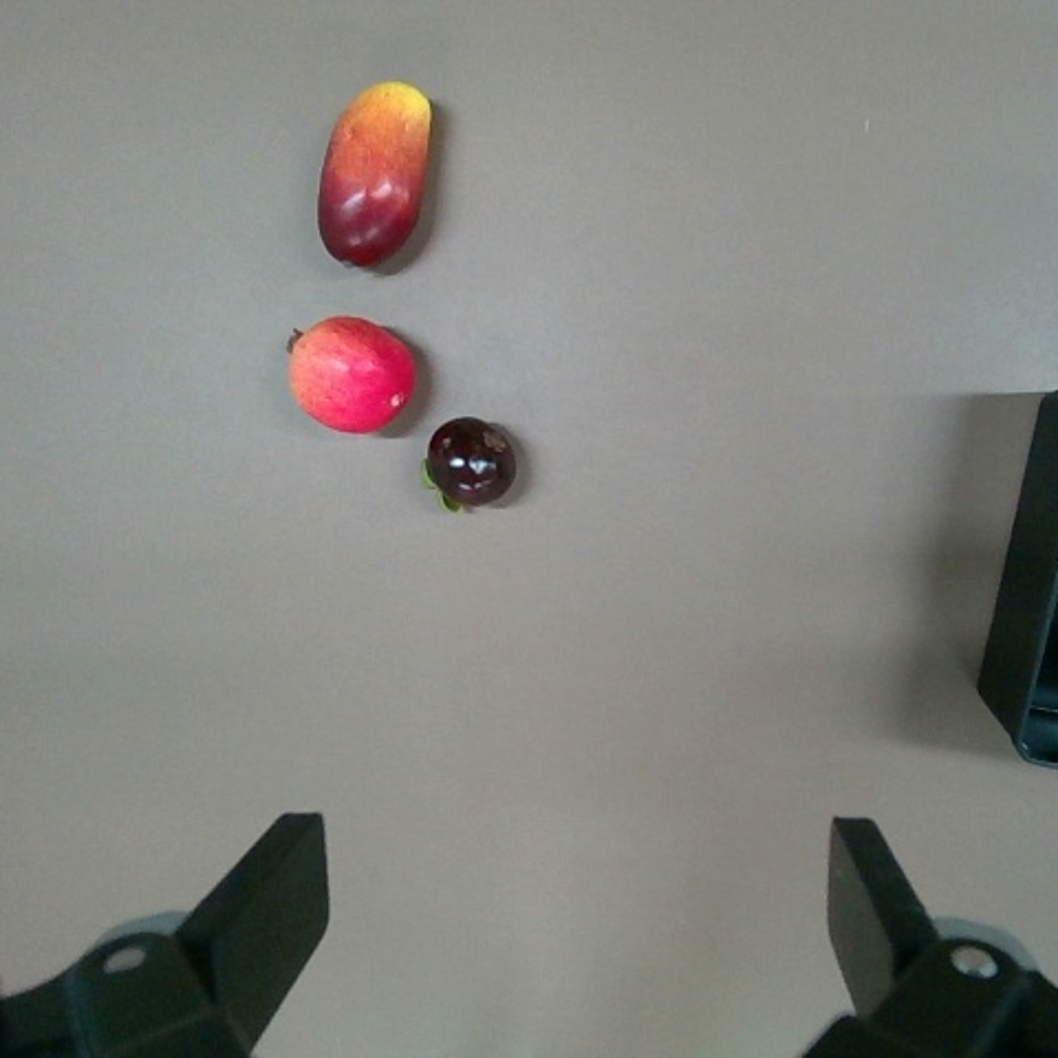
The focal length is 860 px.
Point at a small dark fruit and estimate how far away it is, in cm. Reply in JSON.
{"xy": [470, 463], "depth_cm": 56.5}
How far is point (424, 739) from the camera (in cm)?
64.4
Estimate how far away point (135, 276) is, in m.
0.618
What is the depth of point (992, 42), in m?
0.561
